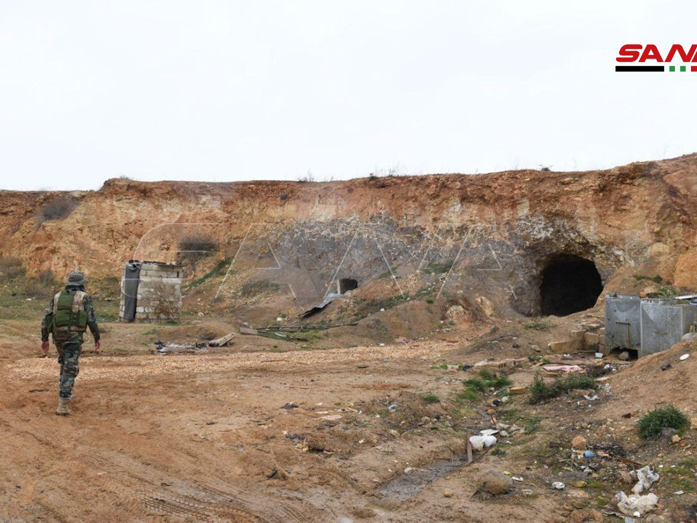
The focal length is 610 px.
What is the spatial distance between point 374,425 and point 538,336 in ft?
27.3

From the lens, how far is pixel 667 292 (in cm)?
1703

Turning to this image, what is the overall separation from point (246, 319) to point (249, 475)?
16775 mm

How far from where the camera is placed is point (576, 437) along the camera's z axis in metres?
6.19

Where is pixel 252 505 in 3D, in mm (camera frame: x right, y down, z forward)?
(-745, 1886, 4692)

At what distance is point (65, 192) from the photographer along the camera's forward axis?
2881cm

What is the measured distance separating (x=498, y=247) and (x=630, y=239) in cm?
439

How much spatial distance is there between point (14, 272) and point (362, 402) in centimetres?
2489

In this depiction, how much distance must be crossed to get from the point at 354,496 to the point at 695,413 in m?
3.56

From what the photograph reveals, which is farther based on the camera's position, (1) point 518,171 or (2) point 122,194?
(2) point 122,194

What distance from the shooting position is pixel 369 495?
5073 mm

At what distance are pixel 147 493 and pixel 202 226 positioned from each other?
23967 millimetres

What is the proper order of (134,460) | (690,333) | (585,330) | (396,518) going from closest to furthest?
1. (396,518)
2. (134,460)
3. (690,333)
4. (585,330)

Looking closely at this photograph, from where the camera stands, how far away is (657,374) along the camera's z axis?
7672 millimetres

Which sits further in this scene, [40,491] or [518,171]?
[518,171]

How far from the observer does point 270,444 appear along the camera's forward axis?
6.17 m

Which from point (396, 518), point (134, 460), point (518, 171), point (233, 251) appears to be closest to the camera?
point (396, 518)

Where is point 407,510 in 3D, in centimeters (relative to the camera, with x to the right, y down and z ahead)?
(46, 195, 478)

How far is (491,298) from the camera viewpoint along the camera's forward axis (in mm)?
20720

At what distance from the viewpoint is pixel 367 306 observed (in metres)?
20.4

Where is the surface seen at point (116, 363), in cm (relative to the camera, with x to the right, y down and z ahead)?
(-430, 189, 1117)

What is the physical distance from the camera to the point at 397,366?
1168 centimetres
